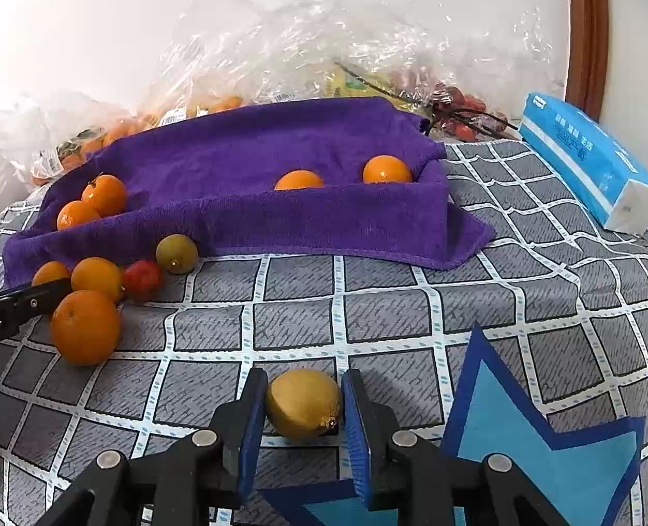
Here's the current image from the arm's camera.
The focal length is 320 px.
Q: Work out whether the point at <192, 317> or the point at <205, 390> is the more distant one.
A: point at <192, 317>
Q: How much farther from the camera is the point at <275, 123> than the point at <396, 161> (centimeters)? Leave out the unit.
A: 12
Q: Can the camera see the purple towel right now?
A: yep
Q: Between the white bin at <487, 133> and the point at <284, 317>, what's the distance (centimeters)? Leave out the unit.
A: can't see any white bin
